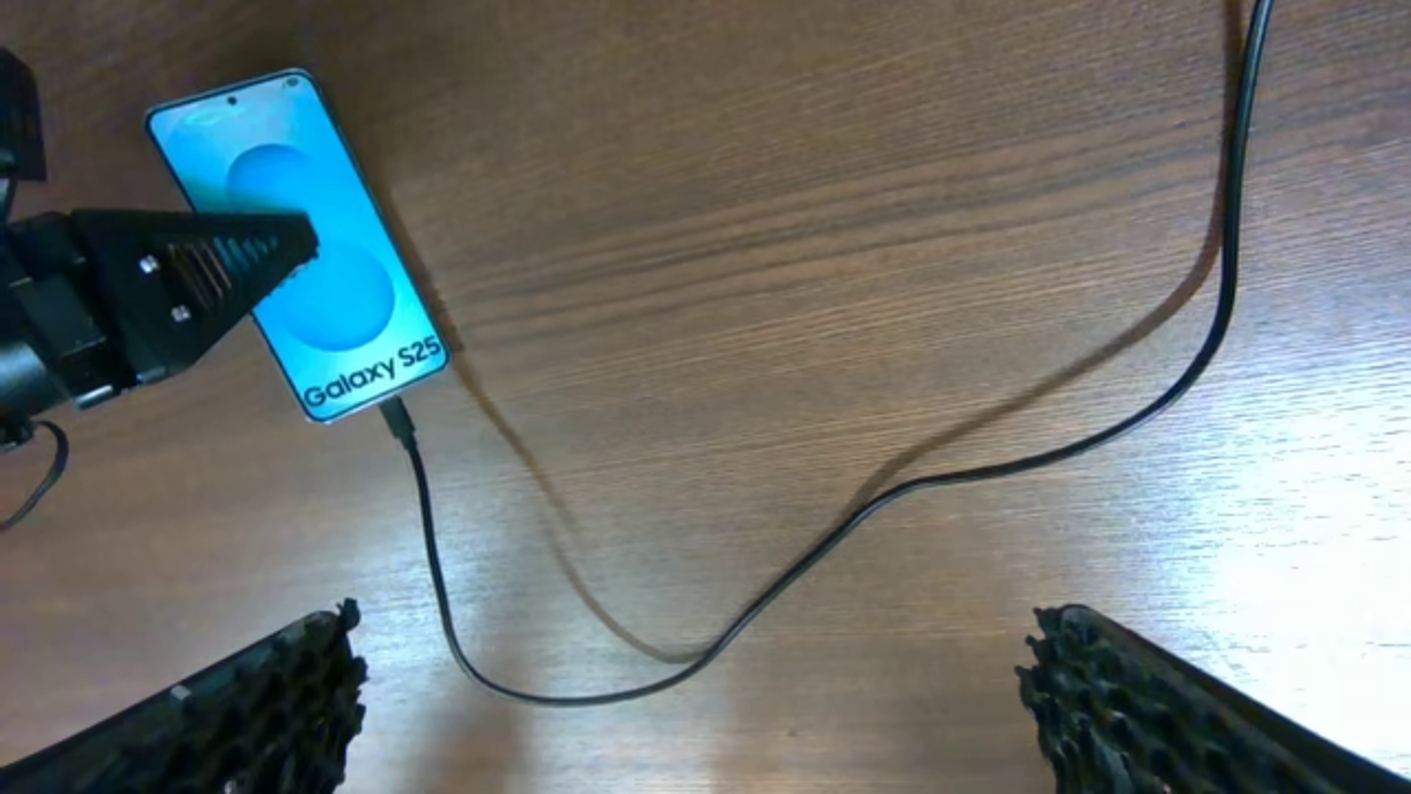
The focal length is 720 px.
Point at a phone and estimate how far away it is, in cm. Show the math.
Location: (248, 140)
Opposite edges: (223, 89), (378, 399)
Size in the image = √((378 - 223)² + (399 - 89)²) = 347 px
True size ≈ 14.9 cm
Distance from the camera = focal length · true size / size in the image = 720 · 14.9 / 347 = 30.9 cm
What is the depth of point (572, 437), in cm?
35.0
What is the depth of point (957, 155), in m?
0.262
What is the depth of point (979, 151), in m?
0.260
